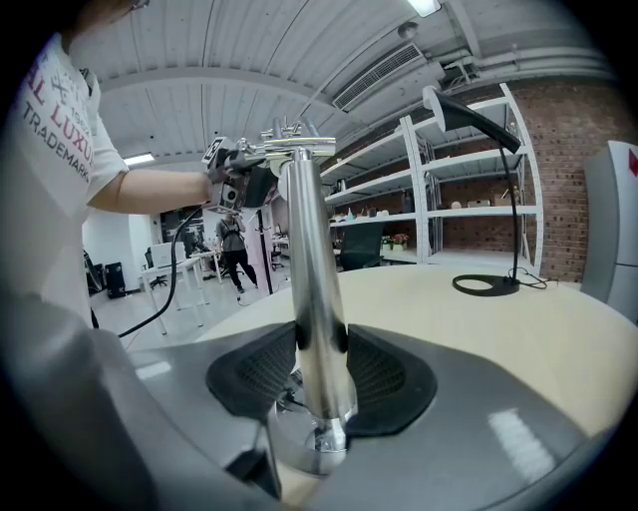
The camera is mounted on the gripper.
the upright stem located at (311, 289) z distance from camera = 9.8 cm
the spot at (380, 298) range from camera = 36.2 cm
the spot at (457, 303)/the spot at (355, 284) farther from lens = The spot at (355, 284)
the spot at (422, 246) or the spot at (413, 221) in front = The spot at (422, 246)
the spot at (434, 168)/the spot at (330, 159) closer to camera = The spot at (434, 168)
